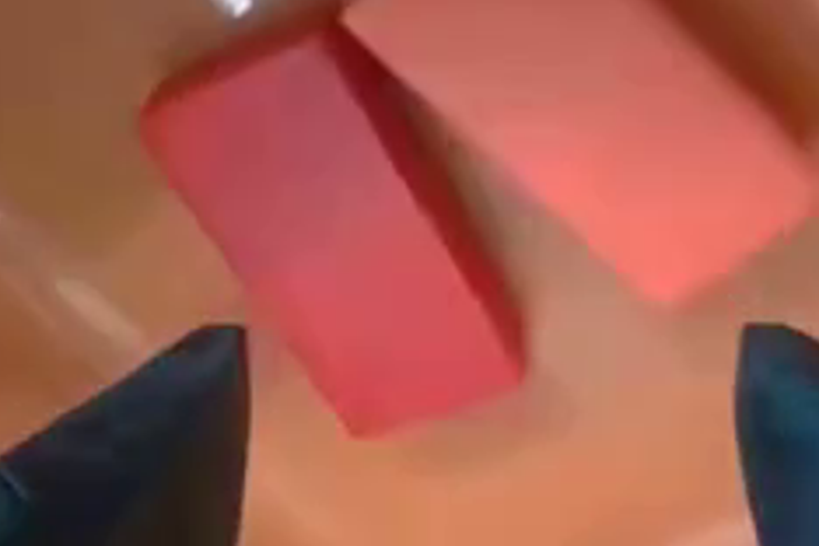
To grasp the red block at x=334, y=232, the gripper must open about 3.3 centimeters.
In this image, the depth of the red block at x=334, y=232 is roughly 15.8 centimeters.
